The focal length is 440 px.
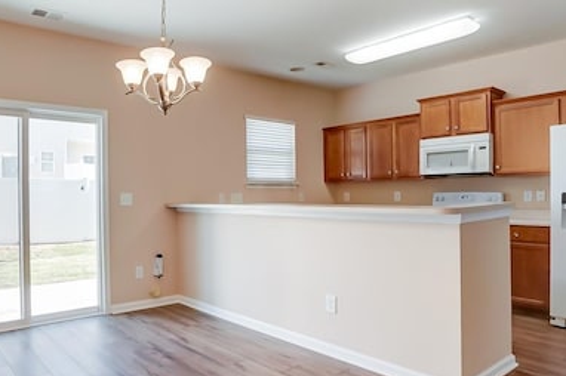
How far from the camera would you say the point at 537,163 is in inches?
194

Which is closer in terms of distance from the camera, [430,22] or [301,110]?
[430,22]

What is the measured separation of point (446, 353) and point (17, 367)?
2821mm

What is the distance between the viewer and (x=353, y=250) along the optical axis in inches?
124

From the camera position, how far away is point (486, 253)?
2.96 m

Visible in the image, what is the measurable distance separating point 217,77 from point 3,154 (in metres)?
2.62

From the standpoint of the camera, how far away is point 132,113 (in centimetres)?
446

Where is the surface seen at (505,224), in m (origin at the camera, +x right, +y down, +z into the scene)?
(1.48, 0.25, 3.23)

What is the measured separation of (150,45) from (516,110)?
3914 millimetres

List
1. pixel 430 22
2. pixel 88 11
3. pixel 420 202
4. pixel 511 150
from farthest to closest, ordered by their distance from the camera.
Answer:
pixel 420 202, pixel 511 150, pixel 430 22, pixel 88 11

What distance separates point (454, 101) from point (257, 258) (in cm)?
309

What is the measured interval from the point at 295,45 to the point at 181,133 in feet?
5.15

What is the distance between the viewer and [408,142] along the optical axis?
5927 millimetres

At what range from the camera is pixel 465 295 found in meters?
2.72

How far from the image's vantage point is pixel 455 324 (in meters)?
2.69

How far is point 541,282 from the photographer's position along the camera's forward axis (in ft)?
15.2

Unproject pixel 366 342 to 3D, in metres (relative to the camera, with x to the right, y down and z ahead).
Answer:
(0.55, 1.06, 3.08)

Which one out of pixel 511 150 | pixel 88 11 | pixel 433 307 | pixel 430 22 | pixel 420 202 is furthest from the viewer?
pixel 420 202

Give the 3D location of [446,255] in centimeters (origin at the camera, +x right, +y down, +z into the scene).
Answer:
(93, 40, 272)

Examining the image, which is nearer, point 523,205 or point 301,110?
point 523,205

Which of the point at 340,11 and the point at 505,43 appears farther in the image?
the point at 505,43

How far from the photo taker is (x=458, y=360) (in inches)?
105

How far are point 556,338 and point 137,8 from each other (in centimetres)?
440
